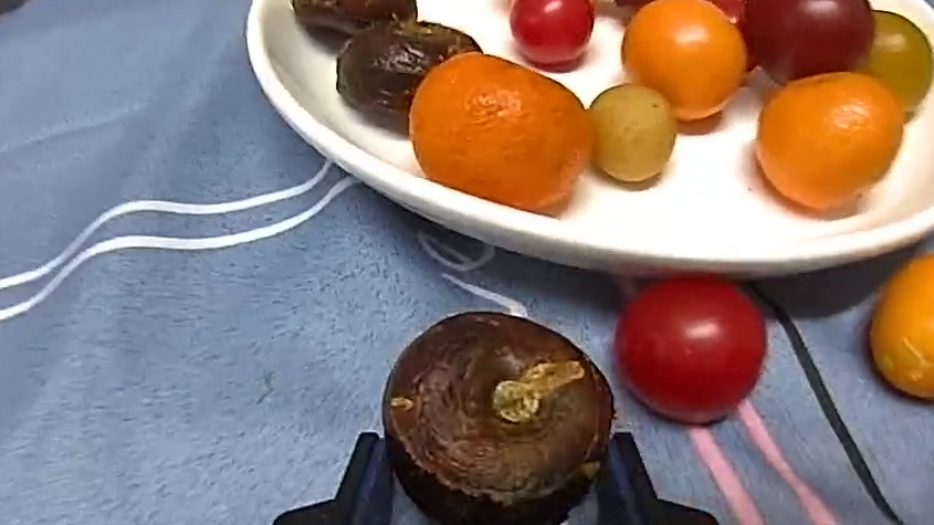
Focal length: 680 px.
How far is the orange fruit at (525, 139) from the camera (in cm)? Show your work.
Physical span ≈ 4.4 cm
Endpoints: (413, 102), (589, 160)
Span in the image = sqrt((589 - 413)^2 + (160 - 102)^2) = 185 px
Depth = focal length * physical span / span in the image = 680 * 4.4 / 185 = 16.2 cm
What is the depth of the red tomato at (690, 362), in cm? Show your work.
Physical span ≈ 3.0 cm
Endpoints: (690, 277), (690, 422)
Span in the image = 422 - 277 = 145 px
Depth = focal length * physical span / span in the image = 680 * 3.0 / 145 = 14.1 cm
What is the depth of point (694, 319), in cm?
13.3
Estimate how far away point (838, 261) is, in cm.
13.3
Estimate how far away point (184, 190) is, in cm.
18.7
